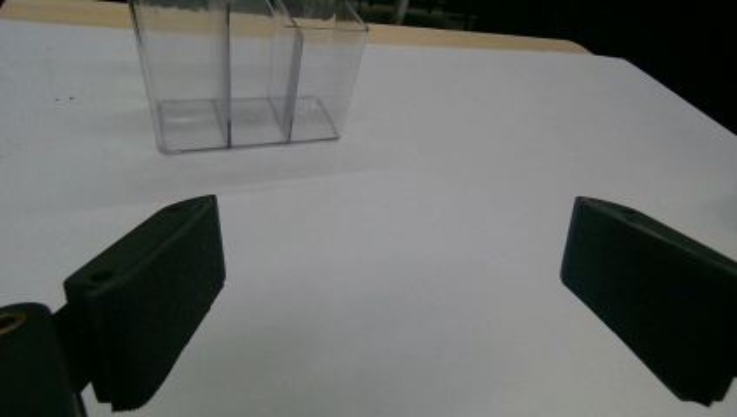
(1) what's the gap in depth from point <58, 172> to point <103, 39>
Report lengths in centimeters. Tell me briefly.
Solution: Just about 9.2 cm.
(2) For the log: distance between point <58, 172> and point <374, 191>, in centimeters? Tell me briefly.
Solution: About 18.4 cm.
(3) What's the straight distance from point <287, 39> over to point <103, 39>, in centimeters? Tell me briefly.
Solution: About 18.9 cm, straight-line.
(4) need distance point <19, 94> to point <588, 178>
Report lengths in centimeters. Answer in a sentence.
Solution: The distance is about 43.6 cm.
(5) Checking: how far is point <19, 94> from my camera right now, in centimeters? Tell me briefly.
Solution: Roughly 23.7 cm.
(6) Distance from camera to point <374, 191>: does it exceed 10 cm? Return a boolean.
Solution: true
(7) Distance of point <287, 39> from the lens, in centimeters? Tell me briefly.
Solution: Roughly 21.4 cm from the viewpoint.
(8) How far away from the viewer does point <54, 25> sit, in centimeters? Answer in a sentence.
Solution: Point <54, 25> sits about 29.3 cm away.
